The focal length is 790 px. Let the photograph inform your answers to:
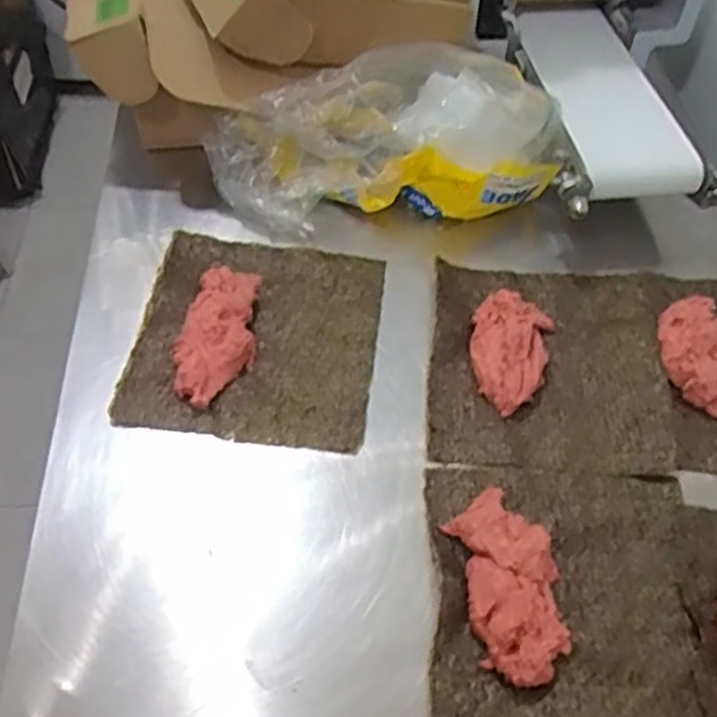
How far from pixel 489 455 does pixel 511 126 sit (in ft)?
0.97

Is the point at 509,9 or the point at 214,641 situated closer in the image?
the point at 214,641

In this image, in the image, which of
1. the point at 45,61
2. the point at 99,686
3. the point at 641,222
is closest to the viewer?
the point at 99,686

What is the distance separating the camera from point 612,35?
2.642ft

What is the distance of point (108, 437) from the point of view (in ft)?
1.86

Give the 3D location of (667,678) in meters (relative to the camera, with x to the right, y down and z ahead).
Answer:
(0.190, 0.197, 0.475)

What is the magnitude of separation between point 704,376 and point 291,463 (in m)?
0.32

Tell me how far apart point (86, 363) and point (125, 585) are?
18.9cm

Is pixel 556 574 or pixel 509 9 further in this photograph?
pixel 509 9

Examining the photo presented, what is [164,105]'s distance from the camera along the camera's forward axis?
27.71 inches

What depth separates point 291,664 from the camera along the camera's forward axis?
477mm

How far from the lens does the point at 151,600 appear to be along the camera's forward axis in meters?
0.49

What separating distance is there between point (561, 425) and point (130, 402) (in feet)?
1.05

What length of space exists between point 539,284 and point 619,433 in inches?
6.23

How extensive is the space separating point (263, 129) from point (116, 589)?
0.40m

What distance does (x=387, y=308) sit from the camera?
65.7cm

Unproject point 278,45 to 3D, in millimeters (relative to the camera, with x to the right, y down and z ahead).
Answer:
(-67, -261, 666)

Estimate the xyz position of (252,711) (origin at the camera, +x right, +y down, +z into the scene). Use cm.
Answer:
(-6.2, 20.7, 45.9)

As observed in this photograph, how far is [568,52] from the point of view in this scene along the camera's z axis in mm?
793

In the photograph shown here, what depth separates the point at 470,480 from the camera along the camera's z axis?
559 millimetres

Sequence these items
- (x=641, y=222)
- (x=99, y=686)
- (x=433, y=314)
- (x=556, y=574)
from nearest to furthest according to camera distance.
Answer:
1. (x=99, y=686)
2. (x=556, y=574)
3. (x=433, y=314)
4. (x=641, y=222)

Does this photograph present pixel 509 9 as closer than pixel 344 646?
No

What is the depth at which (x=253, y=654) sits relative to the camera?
0.48m
